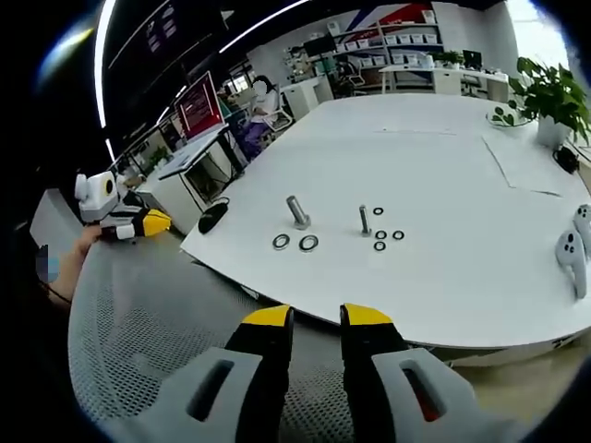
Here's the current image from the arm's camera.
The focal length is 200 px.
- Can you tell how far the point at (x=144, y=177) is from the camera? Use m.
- About 2.84 meters from the camera.
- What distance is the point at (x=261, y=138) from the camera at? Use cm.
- The point at (x=261, y=138) sits about 223 centimeters away.
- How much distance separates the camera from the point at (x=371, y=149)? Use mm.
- About 500 millimeters from the camera.
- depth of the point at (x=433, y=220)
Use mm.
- Depth: 285 millimeters.
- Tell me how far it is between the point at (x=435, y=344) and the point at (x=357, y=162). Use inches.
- The distance is about 17 inches.
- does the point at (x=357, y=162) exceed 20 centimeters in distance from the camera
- Yep.
